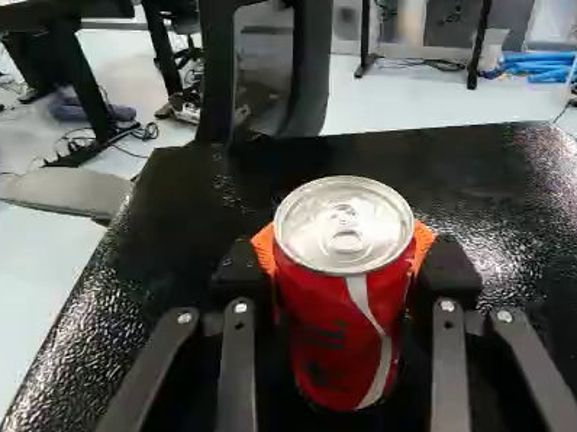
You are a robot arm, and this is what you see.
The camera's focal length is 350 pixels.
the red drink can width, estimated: 5.0 cm
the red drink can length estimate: 11.1 cm
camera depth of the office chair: 53.9 cm
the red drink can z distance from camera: 13.6 cm
